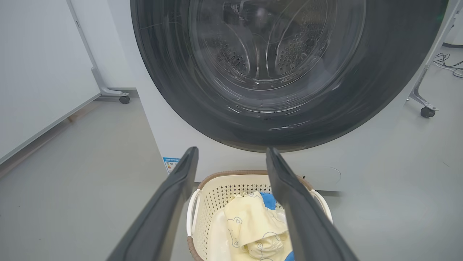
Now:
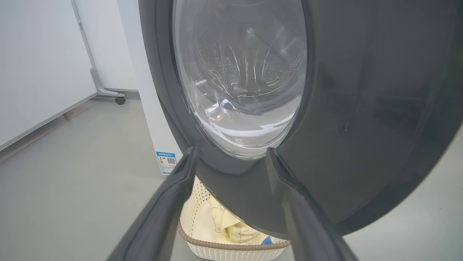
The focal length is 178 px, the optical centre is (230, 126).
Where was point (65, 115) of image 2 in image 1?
[69, 118]
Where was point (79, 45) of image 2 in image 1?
[77, 44]
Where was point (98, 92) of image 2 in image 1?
[101, 92]
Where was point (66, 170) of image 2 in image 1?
[71, 178]
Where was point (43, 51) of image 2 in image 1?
[40, 53]
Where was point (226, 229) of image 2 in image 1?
[245, 245]
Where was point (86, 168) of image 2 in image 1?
[91, 174]
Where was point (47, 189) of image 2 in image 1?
[52, 200]
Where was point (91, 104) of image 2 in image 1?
[95, 105]
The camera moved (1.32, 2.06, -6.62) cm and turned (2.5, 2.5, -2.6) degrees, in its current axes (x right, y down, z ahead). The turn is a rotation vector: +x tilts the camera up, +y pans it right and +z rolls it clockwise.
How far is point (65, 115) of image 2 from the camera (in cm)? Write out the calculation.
Match in image 1: (69, 118)
Lens distortion: too large to triangulate
Depth: about 101.1 cm
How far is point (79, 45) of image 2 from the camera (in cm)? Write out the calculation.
Match in image 1: (77, 44)
Lens distortion: too large to triangulate
Depth: about 99.7 cm
